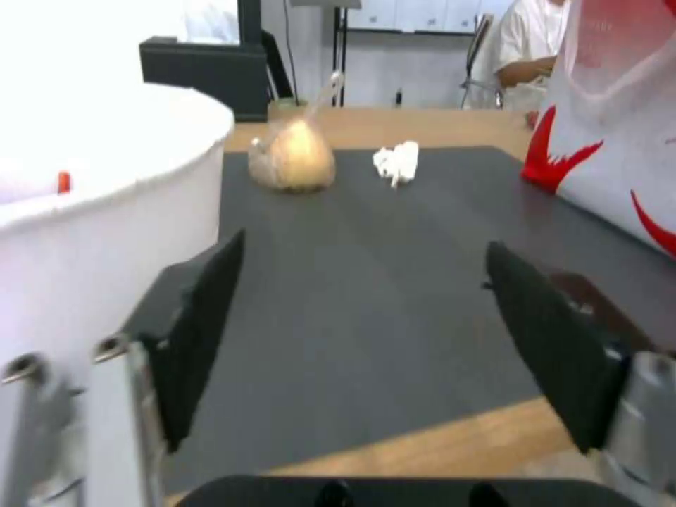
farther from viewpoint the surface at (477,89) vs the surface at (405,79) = the surface at (405,79)
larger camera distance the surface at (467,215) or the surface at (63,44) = the surface at (63,44)
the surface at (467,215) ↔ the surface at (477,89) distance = 216.9cm
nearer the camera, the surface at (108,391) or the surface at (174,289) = the surface at (108,391)
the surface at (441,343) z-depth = 23.7cm
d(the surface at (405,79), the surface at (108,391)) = 356.2cm
